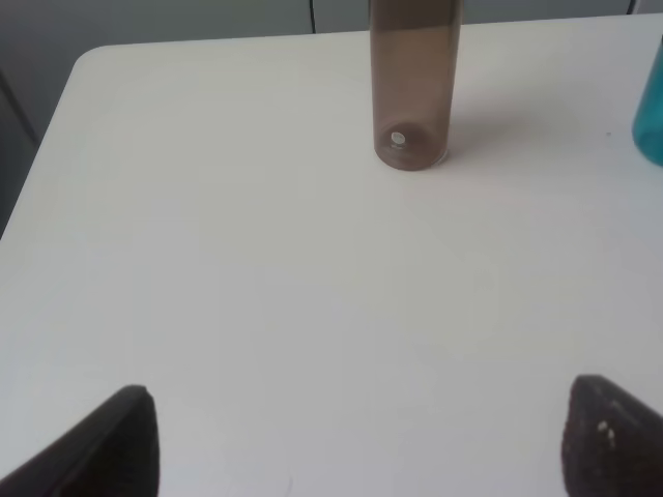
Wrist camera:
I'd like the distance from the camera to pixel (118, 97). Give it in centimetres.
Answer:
57.3cm
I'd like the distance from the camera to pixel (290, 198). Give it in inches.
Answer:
19.1in
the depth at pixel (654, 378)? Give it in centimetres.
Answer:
37.7cm
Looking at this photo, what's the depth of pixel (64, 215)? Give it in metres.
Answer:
0.484m
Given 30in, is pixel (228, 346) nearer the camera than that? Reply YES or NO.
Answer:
YES
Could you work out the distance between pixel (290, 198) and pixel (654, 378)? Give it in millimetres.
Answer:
273mm
